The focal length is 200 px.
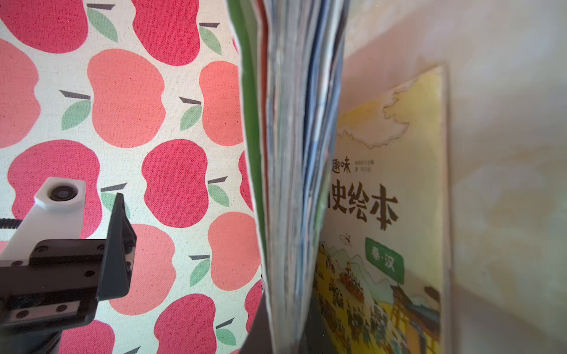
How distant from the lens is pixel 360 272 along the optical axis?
132 millimetres

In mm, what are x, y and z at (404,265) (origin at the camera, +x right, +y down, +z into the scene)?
(61, 43, 99)

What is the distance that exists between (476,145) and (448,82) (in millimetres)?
25

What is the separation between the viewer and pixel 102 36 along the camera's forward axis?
0.401 m

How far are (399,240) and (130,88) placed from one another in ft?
1.764

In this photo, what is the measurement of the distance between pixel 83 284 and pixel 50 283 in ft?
0.062

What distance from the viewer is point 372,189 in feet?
0.383

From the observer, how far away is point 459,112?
7.3 centimetres

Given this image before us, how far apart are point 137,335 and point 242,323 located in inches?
9.32

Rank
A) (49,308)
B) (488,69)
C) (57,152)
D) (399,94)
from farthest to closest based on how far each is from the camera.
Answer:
(57,152) > (49,308) > (399,94) > (488,69)

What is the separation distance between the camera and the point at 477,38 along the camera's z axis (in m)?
0.068

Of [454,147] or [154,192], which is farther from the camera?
[154,192]

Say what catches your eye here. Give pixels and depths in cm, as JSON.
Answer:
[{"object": "yellow book", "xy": [383, 214], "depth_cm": 11.0}]

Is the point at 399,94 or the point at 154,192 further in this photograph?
the point at 154,192

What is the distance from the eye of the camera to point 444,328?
0.271ft

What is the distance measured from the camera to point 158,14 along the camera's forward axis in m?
0.433

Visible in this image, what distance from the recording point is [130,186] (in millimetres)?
425

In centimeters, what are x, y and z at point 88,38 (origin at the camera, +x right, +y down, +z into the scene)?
(-38.6, -25.1, 39.3)
